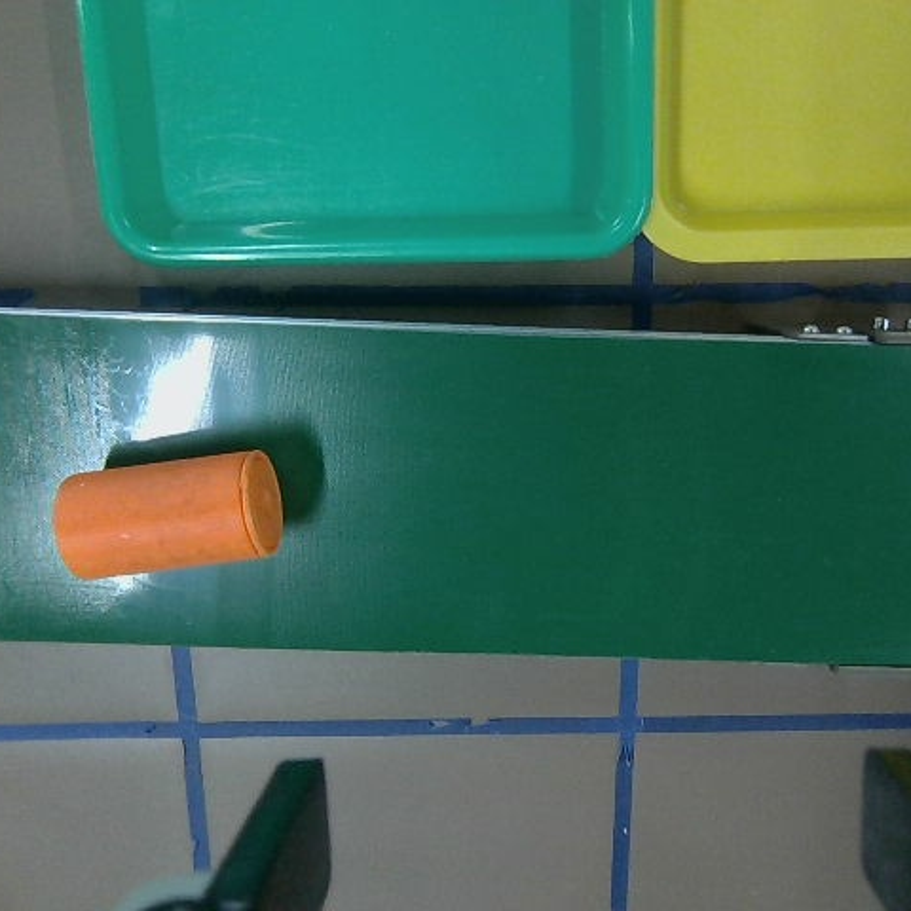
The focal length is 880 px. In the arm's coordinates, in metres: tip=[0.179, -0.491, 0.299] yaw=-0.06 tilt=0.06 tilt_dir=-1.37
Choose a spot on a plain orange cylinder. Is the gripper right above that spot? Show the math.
Plain orange cylinder: at (205, 511)
Going straight down, the gripper lands at: (543, 497)
Gap right in the image: about -0.139 m
Gap up in the image: about 0.005 m
Image right, in the arm's axes = (cos(yaw), sin(yaw)) = (cos(-0.06), sin(-0.06)) = (0.998, -0.060)
Image up, in the arm's axes = (-sin(yaw), cos(yaw)) = (0.060, 0.998)
Move = gap right * image right + gap up * image up = -0.139 * (0.998, -0.060) + 0.005 * (0.060, 0.998) = (-0.138, 0.013) m
Goal = tip + move = (0.179, -0.491) + (-0.138, 0.013) = (0.041, -0.478) m
Length of the move = sqrt((-0.138)^2 + 0.013^2) = 0.139 m
Lined up (within 0.02 m)? 0.139 >= 0.02, so no
